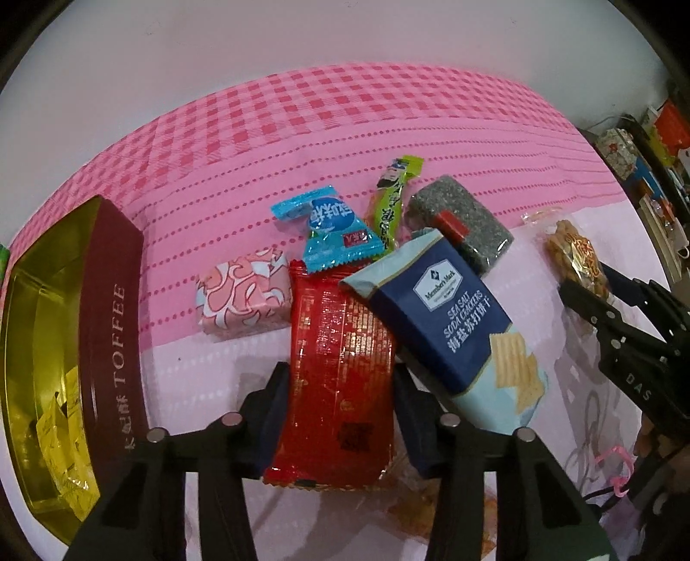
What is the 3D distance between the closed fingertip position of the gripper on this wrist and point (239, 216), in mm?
103

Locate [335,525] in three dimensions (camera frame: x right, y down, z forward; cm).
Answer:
(-0.2, 10.8, 9.1)

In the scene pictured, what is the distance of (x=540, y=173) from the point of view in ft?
0.554

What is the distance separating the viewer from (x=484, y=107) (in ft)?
0.662

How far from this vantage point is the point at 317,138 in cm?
16.8

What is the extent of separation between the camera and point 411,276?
0.334 feet

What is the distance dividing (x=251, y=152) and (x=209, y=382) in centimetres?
15.6

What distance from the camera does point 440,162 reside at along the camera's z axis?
163 mm

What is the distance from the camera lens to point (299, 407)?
0.099 meters

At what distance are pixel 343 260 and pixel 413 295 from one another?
0.108 ft

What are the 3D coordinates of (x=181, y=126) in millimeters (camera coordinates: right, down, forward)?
(-157, -169, 186)

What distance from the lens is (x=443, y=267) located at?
0.105 m

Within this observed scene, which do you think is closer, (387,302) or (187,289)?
(387,302)

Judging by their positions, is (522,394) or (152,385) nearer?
(522,394)

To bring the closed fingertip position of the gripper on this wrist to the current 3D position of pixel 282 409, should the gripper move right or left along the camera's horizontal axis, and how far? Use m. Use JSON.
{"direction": "left", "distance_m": 0.021}

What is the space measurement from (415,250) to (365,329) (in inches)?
1.53

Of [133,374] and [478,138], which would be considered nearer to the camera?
[133,374]

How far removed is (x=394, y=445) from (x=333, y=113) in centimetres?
23.4

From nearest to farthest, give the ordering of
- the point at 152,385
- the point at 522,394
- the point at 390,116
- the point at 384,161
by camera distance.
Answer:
the point at 522,394 < the point at 152,385 < the point at 384,161 < the point at 390,116

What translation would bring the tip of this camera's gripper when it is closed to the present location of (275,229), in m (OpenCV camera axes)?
(-0.036, -0.072, 0.011)

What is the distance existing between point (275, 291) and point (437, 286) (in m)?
0.067

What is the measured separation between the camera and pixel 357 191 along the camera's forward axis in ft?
0.494

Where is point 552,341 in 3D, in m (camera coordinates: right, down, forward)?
(0.128, 0.027, 0.121)

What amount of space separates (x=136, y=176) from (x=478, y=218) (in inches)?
10.37

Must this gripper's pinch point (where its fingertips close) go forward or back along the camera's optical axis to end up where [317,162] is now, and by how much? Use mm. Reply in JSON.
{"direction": "forward", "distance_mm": 29}

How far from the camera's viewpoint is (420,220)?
0.412 ft

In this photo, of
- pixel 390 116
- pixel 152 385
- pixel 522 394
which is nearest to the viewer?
pixel 522 394
